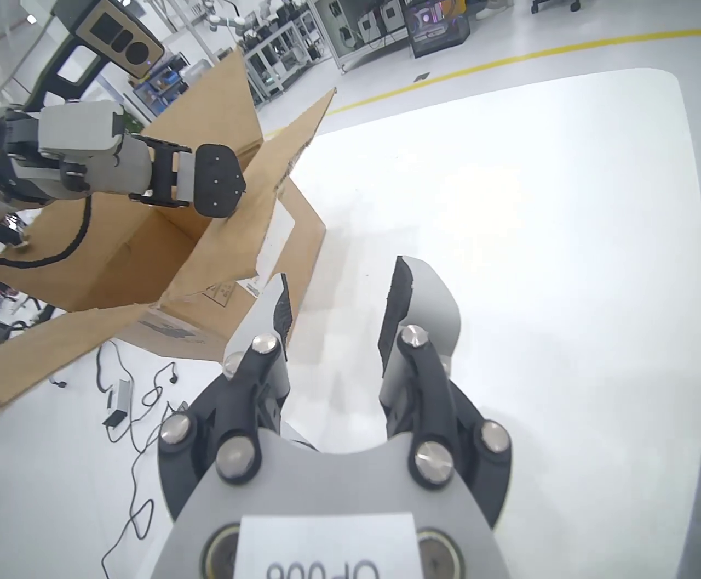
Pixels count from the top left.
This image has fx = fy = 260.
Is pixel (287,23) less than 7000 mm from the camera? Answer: Yes
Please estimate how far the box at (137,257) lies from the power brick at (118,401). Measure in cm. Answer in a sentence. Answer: The straight-line distance between the box at (137,257) and the power brick at (118,401) is 169.6 cm.
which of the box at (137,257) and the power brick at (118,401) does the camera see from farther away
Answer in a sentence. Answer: Measured from the camera, the farther of the box at (137,257) and the power brick at (118,401) is the power brick.
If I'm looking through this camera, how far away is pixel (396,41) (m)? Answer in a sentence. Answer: Pixel (396,41) appears at a camera distance of 2.967 m.
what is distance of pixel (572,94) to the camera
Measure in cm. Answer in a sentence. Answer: From where the picture was taken, pixel (572,94) is about 32.5 cm away.
